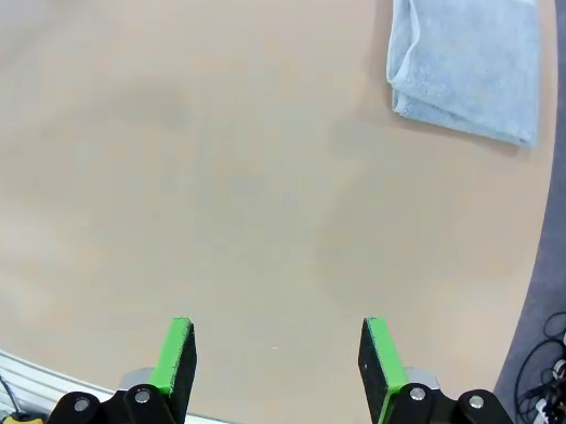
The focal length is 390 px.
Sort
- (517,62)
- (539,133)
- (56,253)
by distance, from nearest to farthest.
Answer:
(517,62)
(539,133)
(56,253)

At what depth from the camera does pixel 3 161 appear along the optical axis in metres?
0.39

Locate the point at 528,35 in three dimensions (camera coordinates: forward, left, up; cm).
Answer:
(33.7, -26.8, 19.6)

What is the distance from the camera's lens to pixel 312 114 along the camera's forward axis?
37.7 centimetres

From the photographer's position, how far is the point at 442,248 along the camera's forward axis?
38.1cm

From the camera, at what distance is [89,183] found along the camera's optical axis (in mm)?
390

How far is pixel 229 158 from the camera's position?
0.38 m

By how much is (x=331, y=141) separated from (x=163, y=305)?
9.60 inches

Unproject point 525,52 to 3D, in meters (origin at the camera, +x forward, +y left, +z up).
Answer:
(0.340, -0.260, 0.174)

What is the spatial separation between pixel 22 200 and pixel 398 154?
16.77 inches

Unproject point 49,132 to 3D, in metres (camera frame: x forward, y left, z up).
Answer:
(0.387, 0.265, 0.095)

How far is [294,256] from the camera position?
388 millimetres

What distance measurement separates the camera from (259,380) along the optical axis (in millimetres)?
400

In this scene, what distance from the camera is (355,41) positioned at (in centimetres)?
37.0

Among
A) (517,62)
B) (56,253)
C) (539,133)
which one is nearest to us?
(517,62)

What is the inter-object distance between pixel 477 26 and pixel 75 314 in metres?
0.55

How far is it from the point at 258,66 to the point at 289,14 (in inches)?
2.61

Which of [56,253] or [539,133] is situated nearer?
[539,133]

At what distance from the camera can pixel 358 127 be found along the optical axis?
1.234 feet

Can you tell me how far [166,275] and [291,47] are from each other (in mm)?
268

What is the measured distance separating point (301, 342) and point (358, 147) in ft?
0.68

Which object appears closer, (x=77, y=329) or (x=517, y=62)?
(x=517, y=62)

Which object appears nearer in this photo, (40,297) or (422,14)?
(422,14)
